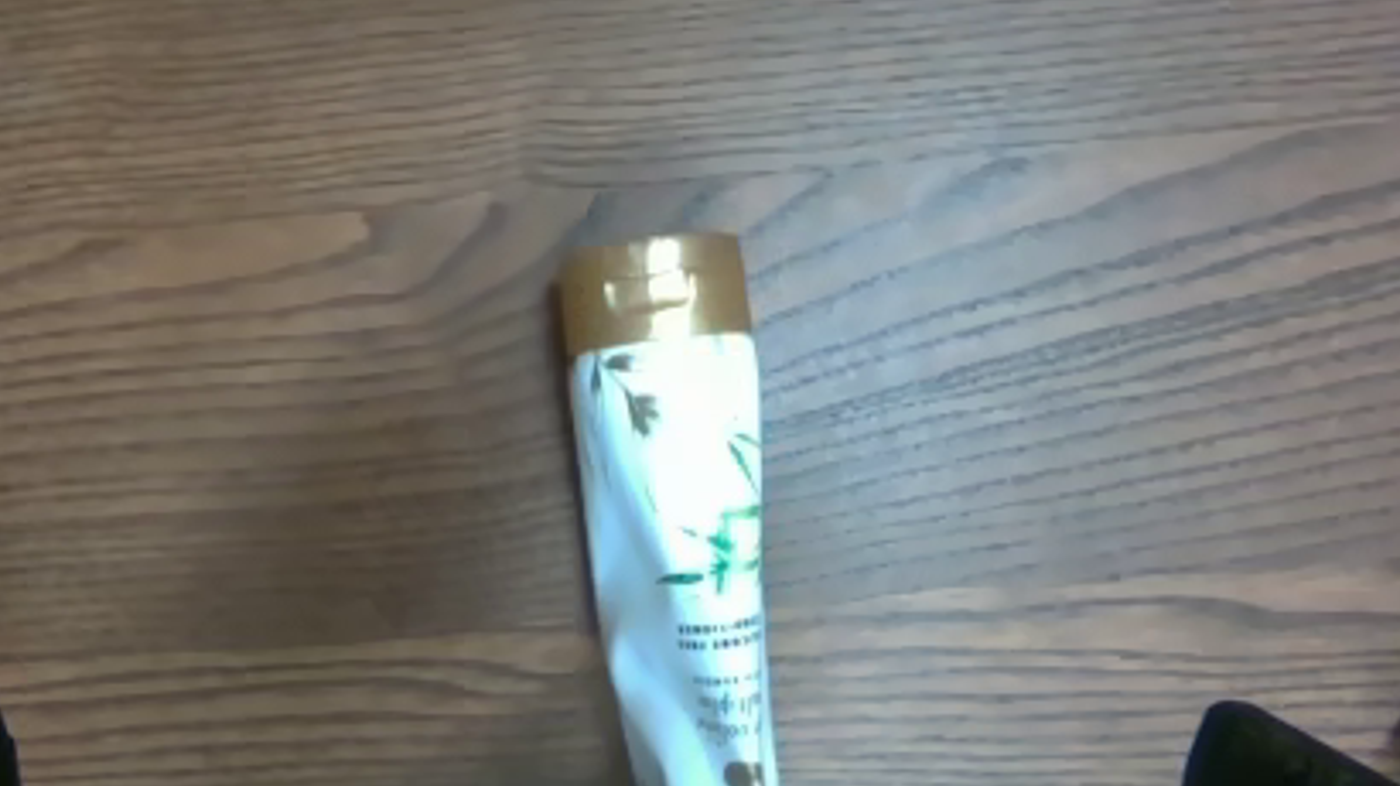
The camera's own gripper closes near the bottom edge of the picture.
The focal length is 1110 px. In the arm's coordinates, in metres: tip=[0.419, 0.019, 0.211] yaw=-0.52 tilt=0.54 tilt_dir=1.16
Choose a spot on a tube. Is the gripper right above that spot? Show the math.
Tube: pixel (674, 606)
Going straight down, the gripper lands at: (621, 572)
Offset right in the picture ≈ 0.013 m
Offset up in the picture ≈ -0.006 m
Picture right, in the arm's axes = (cos(yaw), sin(yaw)) = (cos(-0.52), sin(-0.52)) = (0.868, -0.497)
Picture up, in the arm's axes = (-sin(yaw), cos(yaw)) = (0.497, 0.868)
Move = offset right * picture right + offset up * picture up = 0.013 * (0.868, -0.497) + (-0.006) * (0.497, 0.868) = (0.008, -0.012) m
New position = tip + move = (0.419, 0.019) + (0.008, -0.012) = (0.427, 0.007) m
Distance to move = sqrt(0.008^2 + (-0.012)^2) = 0.014 m
Lined up (within 0.02 m)? 0.014 < 0.02, so yes
